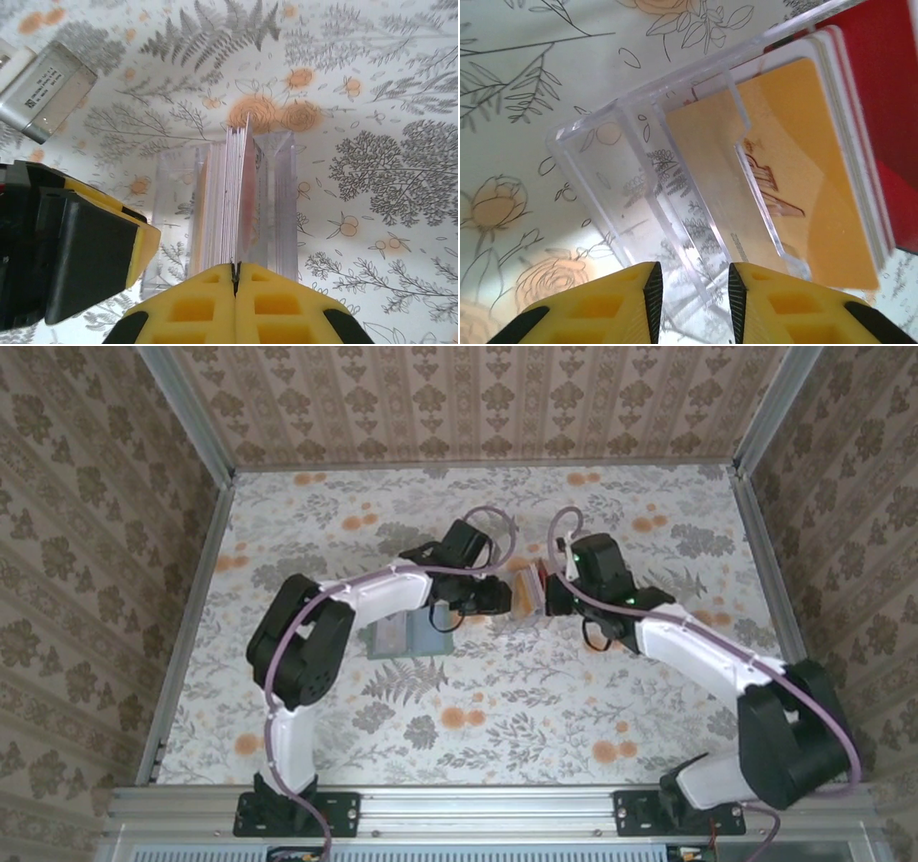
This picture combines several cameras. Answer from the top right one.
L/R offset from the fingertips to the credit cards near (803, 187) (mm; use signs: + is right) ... +36
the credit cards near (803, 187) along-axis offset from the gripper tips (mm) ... 13
